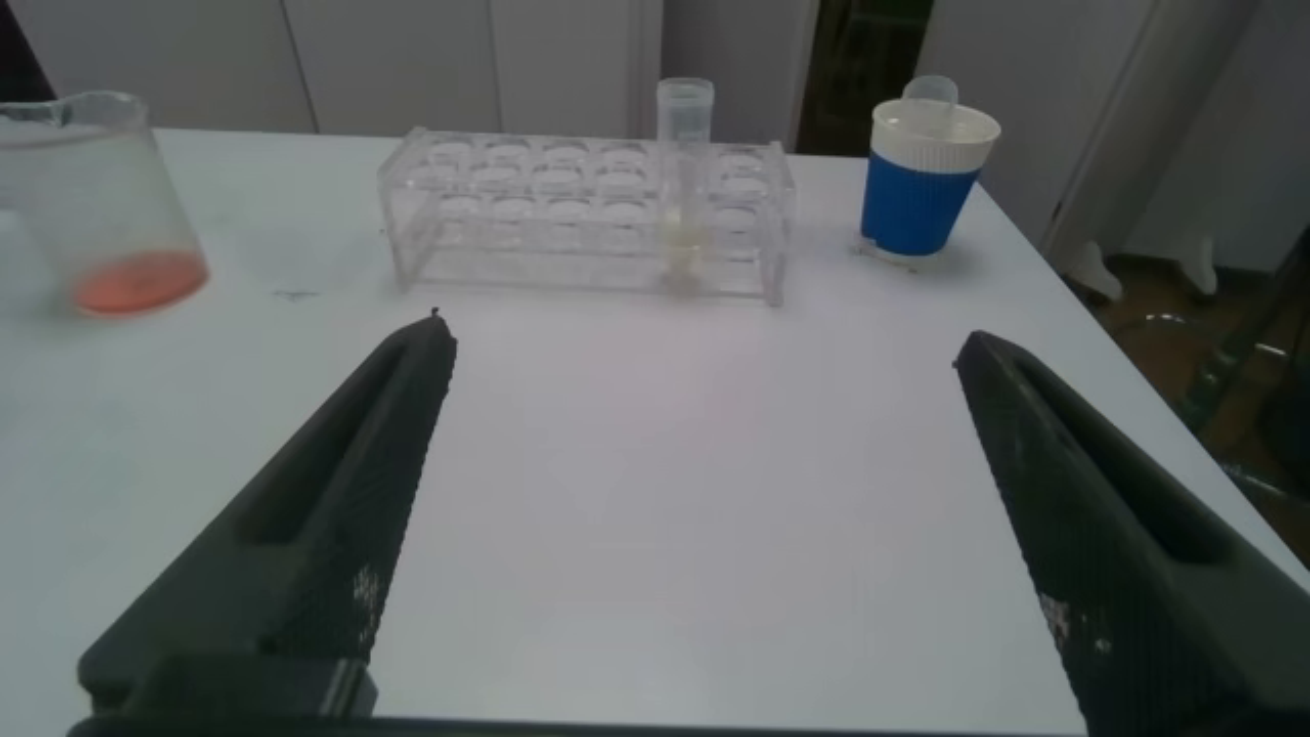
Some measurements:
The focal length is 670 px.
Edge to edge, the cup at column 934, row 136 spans 0.069 metres.
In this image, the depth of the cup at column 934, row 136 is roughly 0.408 metres.
